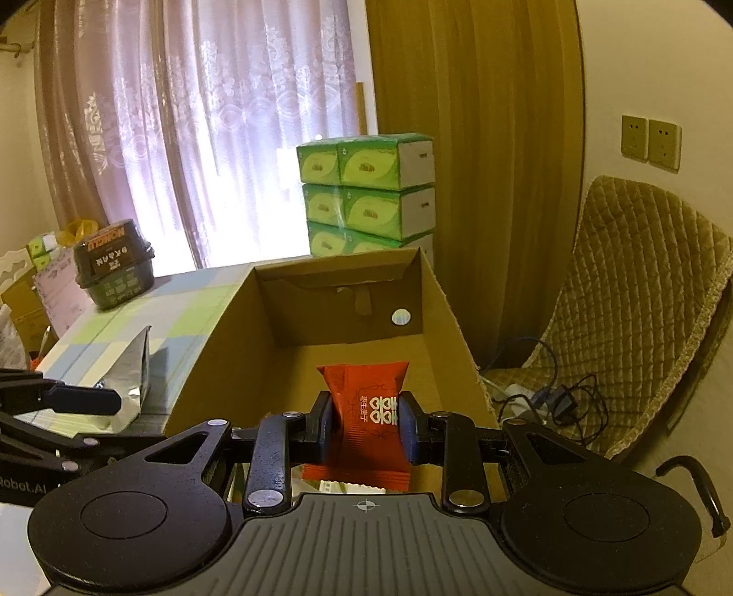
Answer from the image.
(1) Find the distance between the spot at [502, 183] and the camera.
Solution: About 69.1 cm
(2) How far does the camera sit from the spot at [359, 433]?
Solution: About 13.0 cm
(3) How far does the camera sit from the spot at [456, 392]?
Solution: About 28.0 cm
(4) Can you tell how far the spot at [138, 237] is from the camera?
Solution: About 65.6 cm
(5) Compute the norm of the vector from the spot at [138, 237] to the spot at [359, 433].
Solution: About 77.7 cm
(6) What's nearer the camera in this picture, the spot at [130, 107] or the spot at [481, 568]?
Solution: The spot at [481, 568]
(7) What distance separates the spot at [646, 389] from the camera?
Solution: About 43.9 cm
